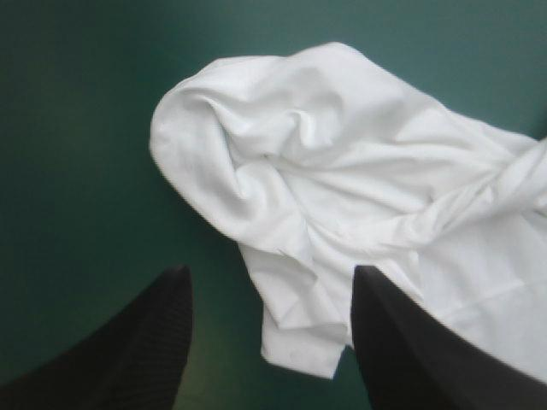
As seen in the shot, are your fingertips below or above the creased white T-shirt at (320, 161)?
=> Below.
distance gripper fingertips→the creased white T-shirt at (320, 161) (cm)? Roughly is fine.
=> 21 cm.
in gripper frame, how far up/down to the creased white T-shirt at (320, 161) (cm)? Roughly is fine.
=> 3 cm down.
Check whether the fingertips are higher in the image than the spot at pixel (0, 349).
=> Yes.
